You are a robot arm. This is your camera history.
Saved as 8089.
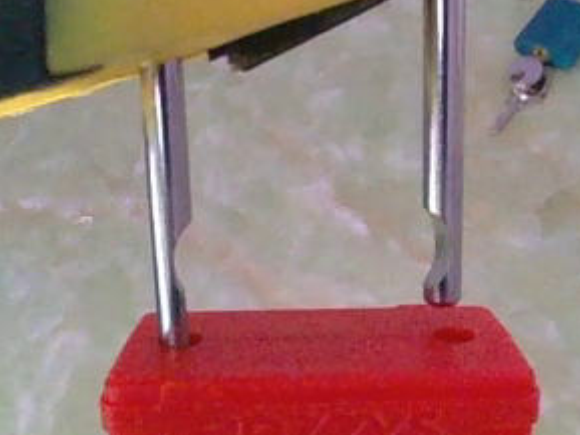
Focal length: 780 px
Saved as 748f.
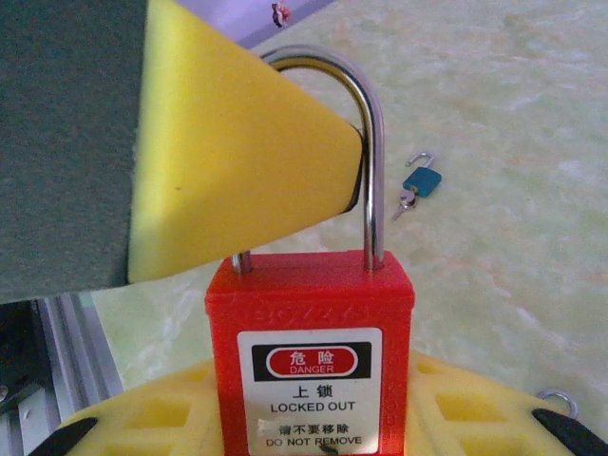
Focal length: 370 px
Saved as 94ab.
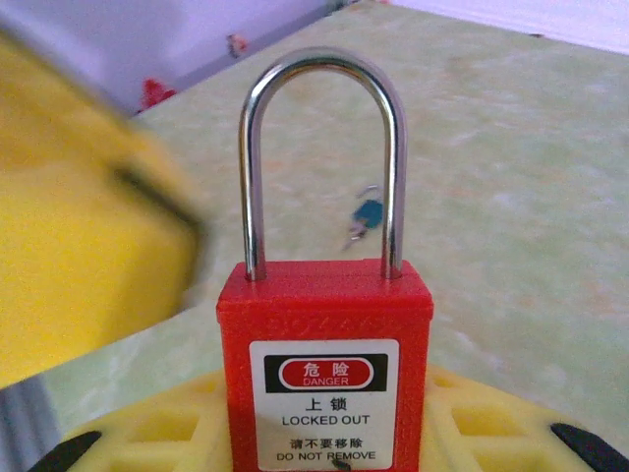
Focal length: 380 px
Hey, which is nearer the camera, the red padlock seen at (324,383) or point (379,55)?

red padlock seen at (324,383)

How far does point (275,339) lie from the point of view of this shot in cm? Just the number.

6.7

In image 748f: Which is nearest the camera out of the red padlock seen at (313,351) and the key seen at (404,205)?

red padlock

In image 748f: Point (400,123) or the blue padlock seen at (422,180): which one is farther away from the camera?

point (400,123)

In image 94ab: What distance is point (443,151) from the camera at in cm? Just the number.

40.8

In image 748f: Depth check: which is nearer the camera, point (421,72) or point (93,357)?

point (93,357)

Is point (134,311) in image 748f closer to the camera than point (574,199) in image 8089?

No

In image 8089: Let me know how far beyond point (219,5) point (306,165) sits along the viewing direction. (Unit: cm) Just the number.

26.6

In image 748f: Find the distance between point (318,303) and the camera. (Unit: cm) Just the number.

6.6

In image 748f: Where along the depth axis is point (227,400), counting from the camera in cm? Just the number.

7.1

